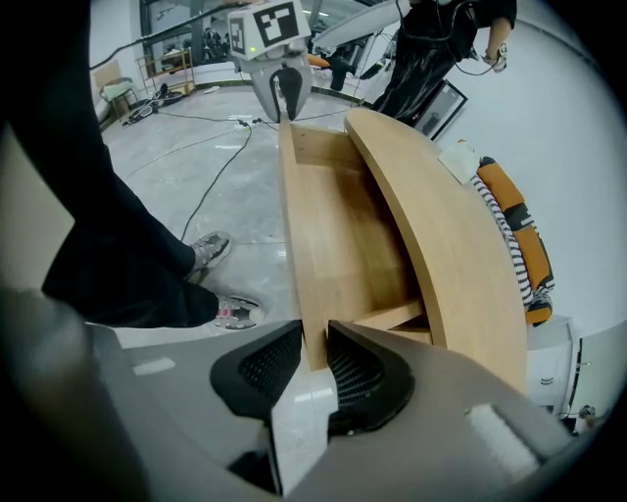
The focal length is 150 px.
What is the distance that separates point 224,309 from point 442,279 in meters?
0.48

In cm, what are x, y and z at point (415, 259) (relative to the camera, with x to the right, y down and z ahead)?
(9.8, 1.1, 12.8)

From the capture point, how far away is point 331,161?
11.70 inches

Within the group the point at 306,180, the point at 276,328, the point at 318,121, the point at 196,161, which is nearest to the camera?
the point at 276,328

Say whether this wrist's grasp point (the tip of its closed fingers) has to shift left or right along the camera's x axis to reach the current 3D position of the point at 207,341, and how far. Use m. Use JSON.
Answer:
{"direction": "left", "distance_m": 0.049}

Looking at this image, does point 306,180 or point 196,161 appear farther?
point 196,161

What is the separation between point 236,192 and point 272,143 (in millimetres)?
466

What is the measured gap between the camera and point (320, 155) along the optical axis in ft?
0.93

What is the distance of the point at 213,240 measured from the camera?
459 mm

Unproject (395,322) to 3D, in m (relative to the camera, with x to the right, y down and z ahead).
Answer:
(0.082, 0.075, 0.131)

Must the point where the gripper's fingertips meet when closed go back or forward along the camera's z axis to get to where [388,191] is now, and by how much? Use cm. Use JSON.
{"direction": "forward", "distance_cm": 5.1}

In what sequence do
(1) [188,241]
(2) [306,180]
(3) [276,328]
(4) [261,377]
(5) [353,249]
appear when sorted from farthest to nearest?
(1) [188,241], (2) [306,180], (5) [353,249], (3) [276,328], (4) [261,377]

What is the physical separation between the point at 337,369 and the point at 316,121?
1.66 m

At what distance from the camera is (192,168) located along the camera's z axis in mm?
642

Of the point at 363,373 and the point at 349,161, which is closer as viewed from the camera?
the point at 363,373

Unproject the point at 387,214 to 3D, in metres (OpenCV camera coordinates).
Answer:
(0.142, -0.067, 0.271)

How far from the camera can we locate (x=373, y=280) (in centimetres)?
20.9

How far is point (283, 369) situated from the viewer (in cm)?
8.2

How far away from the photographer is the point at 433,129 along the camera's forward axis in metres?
1.38

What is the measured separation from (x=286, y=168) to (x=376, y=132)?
21.4 centimetres

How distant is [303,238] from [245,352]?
0.296ft

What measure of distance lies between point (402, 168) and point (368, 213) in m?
0.10

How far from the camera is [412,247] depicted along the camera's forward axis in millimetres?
132

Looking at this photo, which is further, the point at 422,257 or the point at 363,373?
the point at 422,257

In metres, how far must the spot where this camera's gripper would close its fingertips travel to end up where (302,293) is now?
0.02

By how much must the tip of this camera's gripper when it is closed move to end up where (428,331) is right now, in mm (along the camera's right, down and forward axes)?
(118, 29, 6)

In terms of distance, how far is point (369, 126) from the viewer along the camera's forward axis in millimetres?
232
